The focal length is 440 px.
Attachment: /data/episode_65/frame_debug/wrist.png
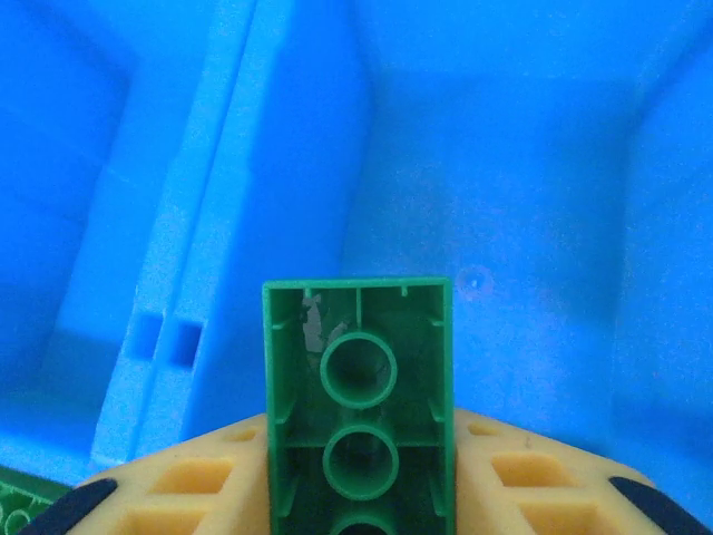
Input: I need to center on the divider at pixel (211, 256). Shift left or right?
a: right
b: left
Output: b: left
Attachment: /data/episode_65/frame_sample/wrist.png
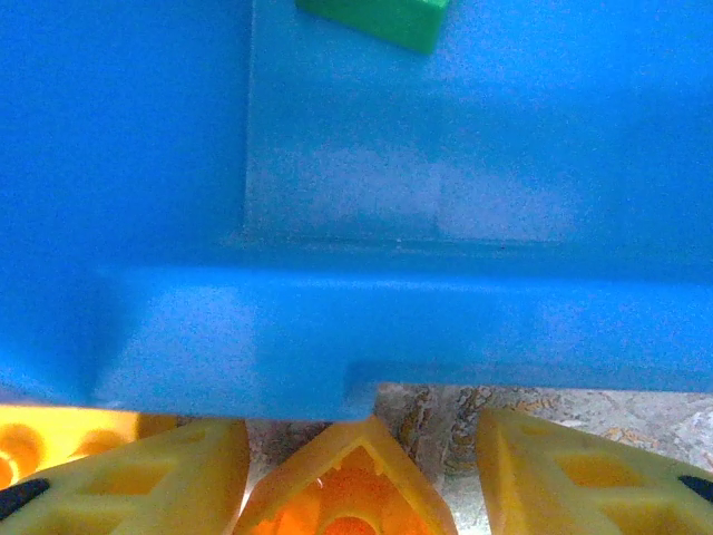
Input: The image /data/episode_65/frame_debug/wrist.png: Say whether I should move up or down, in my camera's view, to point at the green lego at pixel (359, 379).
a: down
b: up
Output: b: up
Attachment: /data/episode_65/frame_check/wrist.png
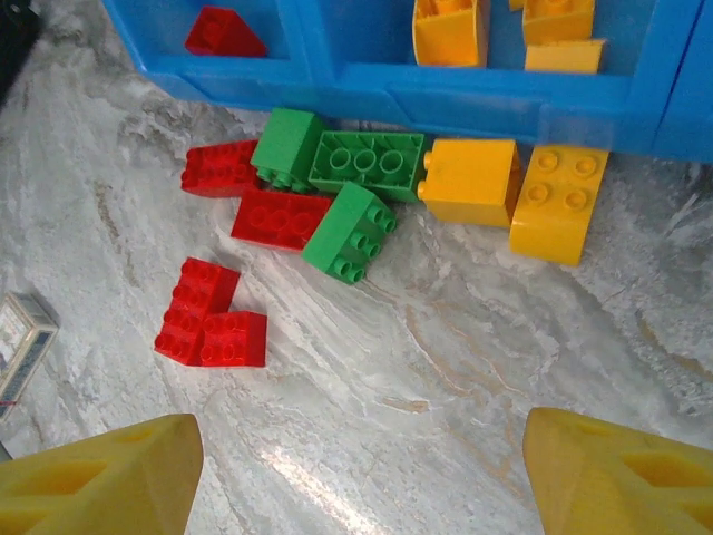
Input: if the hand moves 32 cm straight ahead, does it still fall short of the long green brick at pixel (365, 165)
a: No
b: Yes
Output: a: No
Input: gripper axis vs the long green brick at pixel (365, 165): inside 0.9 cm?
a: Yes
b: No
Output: b: No
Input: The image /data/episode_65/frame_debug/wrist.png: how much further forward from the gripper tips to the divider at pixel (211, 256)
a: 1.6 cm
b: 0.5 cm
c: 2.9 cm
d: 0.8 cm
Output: c: 2.9 cm
